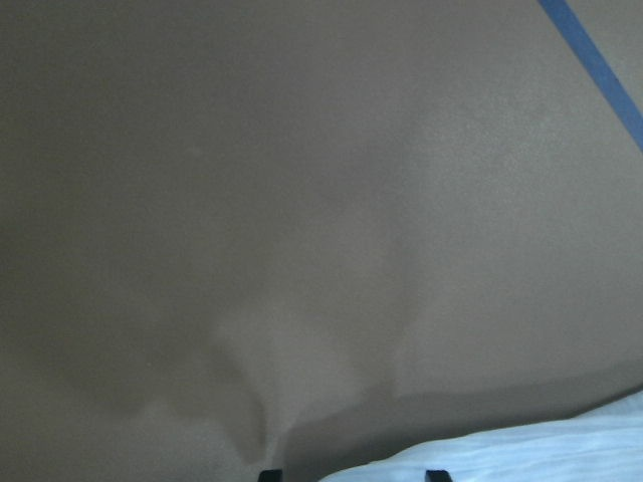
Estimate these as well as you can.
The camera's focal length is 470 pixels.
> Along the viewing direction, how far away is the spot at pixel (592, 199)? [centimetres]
19.0 centimetres.
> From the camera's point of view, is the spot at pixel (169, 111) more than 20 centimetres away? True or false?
False.
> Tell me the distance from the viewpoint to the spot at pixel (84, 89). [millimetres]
137 millimetres.
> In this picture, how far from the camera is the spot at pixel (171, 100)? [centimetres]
14.4 centimetres.
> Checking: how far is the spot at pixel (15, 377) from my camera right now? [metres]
0.140 metres.
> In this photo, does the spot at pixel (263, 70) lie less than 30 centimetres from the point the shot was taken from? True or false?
True.
